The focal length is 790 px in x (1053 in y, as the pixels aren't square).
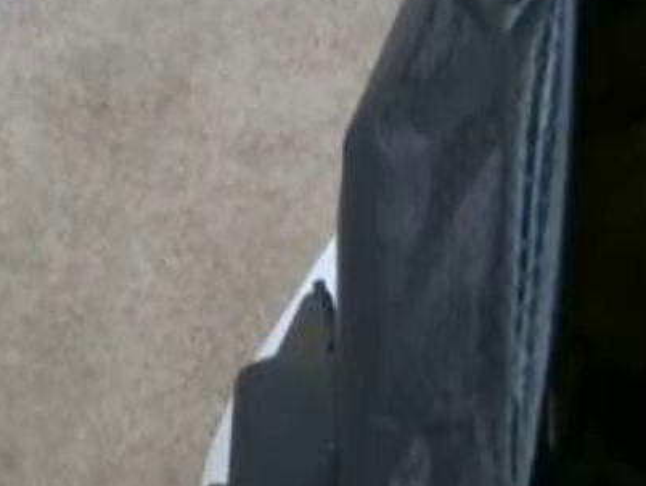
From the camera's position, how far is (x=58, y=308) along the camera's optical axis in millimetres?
501

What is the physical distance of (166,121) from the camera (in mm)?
634

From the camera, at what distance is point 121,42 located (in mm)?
691

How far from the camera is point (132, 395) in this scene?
470 mm

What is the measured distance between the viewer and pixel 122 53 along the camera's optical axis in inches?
26.69

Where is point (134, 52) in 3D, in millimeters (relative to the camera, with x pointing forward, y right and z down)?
(684, -165, -123)

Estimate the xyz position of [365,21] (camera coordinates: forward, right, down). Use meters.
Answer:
(0.769, 0.039, -0.157)

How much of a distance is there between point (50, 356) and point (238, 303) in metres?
0.127

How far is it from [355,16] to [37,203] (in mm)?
349

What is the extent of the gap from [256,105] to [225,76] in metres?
0.040

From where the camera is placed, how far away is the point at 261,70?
696 millimetres

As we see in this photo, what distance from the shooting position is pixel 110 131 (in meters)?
0.615

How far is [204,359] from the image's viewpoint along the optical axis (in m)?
0.496

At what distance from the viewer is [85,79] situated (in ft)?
2.129

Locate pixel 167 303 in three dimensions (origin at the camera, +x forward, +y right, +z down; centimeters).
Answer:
(52.0, -10.5, 3.1)

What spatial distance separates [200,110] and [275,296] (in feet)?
0.553
